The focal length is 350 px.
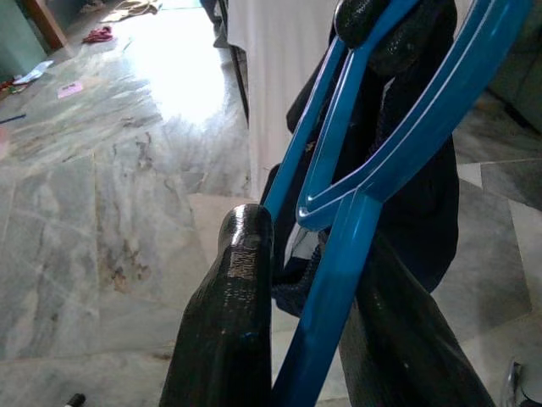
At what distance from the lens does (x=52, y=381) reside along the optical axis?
32.69 inches

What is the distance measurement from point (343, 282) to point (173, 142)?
1.402m

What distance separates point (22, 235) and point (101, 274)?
386 millimetres

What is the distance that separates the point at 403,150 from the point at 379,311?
0.099 feet

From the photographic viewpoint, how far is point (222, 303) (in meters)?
0.060

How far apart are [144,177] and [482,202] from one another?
1.116 meters

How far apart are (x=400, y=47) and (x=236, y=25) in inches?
26.07

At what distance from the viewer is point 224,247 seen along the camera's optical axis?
0.248ft

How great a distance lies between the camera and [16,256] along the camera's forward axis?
1.096 m

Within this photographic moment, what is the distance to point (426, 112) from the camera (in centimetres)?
6.2

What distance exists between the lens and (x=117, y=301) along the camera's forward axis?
94.1 cm

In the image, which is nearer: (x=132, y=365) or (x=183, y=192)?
(x=132, y=365)

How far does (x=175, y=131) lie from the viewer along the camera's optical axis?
4.698 feet

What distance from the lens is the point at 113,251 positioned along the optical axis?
1.054m

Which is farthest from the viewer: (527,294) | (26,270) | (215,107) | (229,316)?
(215,107)

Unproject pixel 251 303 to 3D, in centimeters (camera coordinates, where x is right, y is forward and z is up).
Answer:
(-0.4, 6.0, -1.8)

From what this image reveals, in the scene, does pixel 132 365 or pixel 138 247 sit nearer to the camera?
pixel 132 365

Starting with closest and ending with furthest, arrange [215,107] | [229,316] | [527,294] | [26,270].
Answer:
[229,316] → [527,294] → [26,270] → [215,107]

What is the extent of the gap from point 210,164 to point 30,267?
65.2cm

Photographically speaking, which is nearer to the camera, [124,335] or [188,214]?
[124,335]

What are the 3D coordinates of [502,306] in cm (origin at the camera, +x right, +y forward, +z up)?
(54.8, 81.9, -24.7)

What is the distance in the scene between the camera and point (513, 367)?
44.8 cm

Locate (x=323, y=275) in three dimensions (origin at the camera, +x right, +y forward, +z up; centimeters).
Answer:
(1.0, 6.8, -1.4)
